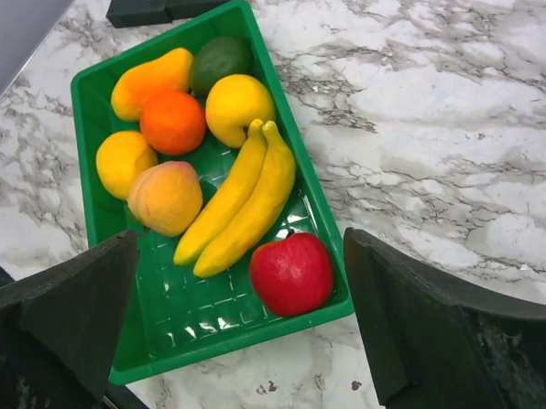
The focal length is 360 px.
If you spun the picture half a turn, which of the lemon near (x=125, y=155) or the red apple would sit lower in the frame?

the lemon

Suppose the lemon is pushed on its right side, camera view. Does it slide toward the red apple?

no

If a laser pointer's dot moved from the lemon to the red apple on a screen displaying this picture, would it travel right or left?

right

